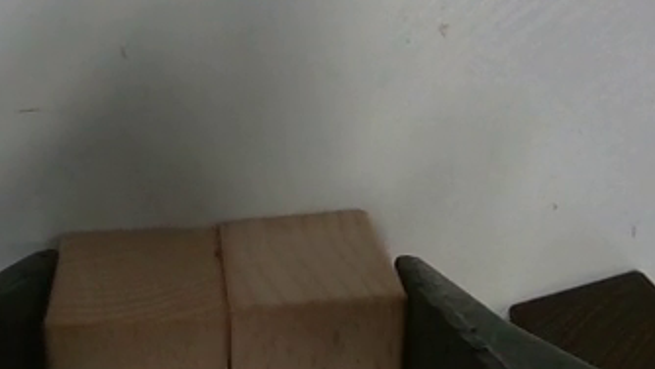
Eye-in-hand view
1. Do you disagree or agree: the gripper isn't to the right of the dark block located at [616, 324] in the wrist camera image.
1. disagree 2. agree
2
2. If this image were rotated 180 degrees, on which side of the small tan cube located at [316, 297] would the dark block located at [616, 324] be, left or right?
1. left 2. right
1
